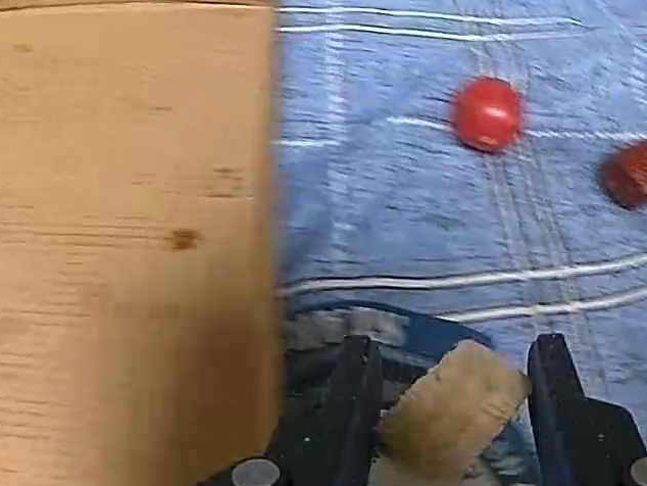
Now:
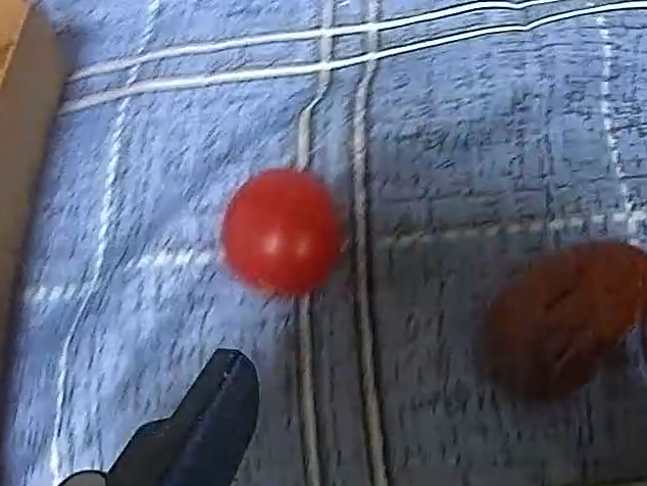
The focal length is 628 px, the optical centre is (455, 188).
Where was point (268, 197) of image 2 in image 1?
[485, 91]
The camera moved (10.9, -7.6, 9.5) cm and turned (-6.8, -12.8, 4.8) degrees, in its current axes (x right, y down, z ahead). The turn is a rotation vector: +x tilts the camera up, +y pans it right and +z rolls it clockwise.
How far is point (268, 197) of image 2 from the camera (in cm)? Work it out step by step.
Match in image 1: (485, 91)
Lens distortion: small
With the camera's turn undone = (485, 91) rotated by (6.8, 12.8, -4.8) degrees = (620, -1)
Shift in x = 620 − 268 = 352 px
Pixels from centre = 620 − 455 = 165 px
Depth = (focal length × move right − pixels from centre × move ahead) / shift = (628 × 10.9 − 165 × 9.5) / 352 = (6845.2 − 1567.5) / 352 = 5277.7 / 352 = 15.0 cm
